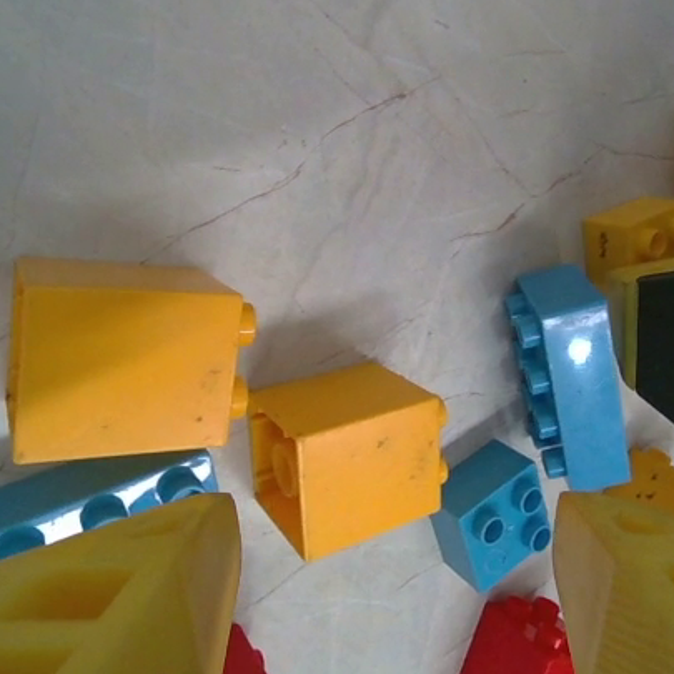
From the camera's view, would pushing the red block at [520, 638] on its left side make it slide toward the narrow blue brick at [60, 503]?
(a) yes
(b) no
b
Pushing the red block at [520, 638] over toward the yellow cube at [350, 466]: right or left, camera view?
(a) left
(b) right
a
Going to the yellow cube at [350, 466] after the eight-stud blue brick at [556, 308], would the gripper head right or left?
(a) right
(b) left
b
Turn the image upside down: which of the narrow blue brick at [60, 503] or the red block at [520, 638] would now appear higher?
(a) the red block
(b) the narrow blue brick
a
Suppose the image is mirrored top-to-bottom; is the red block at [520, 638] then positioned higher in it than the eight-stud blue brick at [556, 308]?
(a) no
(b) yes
b
